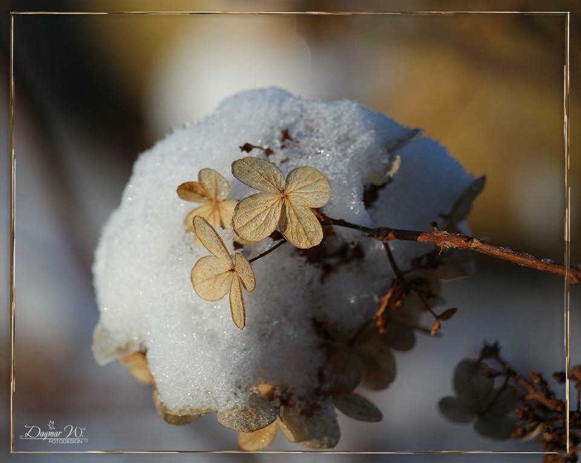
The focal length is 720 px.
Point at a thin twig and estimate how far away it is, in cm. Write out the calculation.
Pixel: (531, 388)
Endpoints: (494, 357), (561, 411)
Size in pixels = sqrt((561 - 494)^2 + (411 - 357)^2) = 86 px
Actual size ≈ 2.6 cm
Distance from the camera = focal length * actual size / size in pixels = 720 * 2.6 / 86 = 21.8 cm
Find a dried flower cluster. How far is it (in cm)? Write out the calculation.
Pixel: (250, 222)
Endpoints: (192, 283), (304, 166)
Size in pixels = sqrt((304 - 192)^2 + (283 - 166)^2) = 162 px
Actual size ≈ 3.9 cm
Distance from the camera = focal length * actual size / size in pixels = 720 * 3.9 / 162 = 17.3 cm
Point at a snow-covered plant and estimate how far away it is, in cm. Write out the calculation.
Pixel: (285, 285)
Endpoints: (93, 350), (482, 179)
Size in pixels = sqrt((482 - 93)^2 + (350 - 179)^2) = 425 px
Actual size ≈ 12.2 cm
Distance from the camera = focal length * actual size / size in pixels = 720 * 12.2 / 425 = 20.7 cm
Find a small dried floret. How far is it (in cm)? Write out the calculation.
Pixel: (221, 271)
Endpoints: (196, 216), (243, 327)
Size in pixels = sqrt((243 - 196)^2 + (327 - 216)^2) = 121 px
Actual size ≈ 3.0 cm
Distance from the camera = focal length * actual size / size in pixels = 720 * 3.0 / 121 = 17.9 cm
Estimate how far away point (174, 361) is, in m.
0.20
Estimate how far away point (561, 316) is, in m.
0.24
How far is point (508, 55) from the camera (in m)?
0.25
